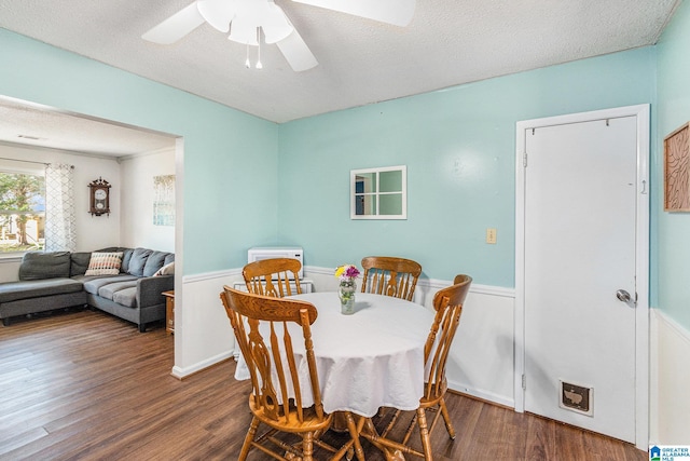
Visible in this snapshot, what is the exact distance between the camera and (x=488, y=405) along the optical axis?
232 cm

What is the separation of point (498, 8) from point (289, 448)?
239 cm

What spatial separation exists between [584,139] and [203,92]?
114 inches

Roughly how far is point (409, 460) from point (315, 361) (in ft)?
3.17

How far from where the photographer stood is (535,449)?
6.06 ft

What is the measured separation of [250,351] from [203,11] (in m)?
1.45

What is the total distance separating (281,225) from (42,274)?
3984mm

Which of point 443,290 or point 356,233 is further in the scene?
point 356,233

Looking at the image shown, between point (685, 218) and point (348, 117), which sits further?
point (348, 117)

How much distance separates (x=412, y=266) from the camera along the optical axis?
2520 millimetres

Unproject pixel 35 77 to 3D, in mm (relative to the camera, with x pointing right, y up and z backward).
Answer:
(-1881, 929, -1922)

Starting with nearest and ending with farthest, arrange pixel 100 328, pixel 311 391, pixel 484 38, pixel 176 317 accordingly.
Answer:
1. pixel 311 391
2. pixel 484 38
3. pixel 176 317
4. pixel 100 328

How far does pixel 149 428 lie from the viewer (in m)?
2.02

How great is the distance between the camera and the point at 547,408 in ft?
7.06

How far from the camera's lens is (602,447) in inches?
74.2

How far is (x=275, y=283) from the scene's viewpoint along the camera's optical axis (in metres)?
3.01

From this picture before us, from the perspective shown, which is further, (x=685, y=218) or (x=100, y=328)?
(x=100, y=328)

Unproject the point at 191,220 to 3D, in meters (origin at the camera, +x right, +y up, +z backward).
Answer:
(-1.34, 0.08, -2.76)

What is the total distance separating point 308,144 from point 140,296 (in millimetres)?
2667

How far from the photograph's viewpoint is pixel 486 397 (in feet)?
7.73

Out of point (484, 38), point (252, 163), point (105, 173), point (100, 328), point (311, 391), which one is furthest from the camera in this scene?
point (105, 173)

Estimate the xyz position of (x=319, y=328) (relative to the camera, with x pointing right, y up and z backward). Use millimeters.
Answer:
(-130, -504, -1626)

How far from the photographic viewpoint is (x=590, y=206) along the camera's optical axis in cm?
201
